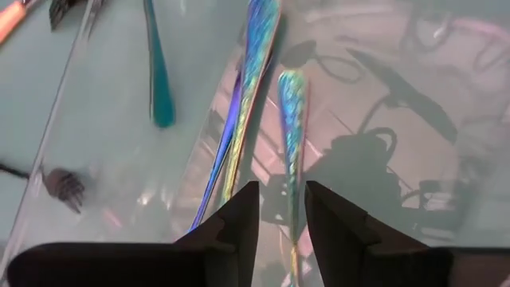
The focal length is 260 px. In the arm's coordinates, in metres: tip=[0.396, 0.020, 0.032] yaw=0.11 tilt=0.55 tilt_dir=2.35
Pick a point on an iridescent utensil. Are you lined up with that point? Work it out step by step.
Iridescent utensil: pixel (292, 135)
Going straight down, the gripper lands at: (297, 185)
Gap right in the image ≈ -0.002 m
Gap up in the image ≈ 0.026 m
Image right, in the arm's axes = (cos(yaw), sin(yaw)) = (cos(0.11), sin(0.11)) = (0.994, 0.110)
Image up, in the arm's axes = (-sin(yaw), cos(yaw)) = (-0.110, 0.994)
Move = gap right * image right + gap up * image up = -0.002 * (0.994, 0.110) + 0.026 * (-0.110, 0.994) = (-0.005, 0.026) m
New position = tip + move = (0.396, 0.020) + (-0.005, 0.026) = (0.391, 0.046) m
Length of the move = sqrt((-0.005)^2 + 0.026^2) = 0.026 m
Lined up (within 0.02 m)? 0.026 >= 0.02, so no
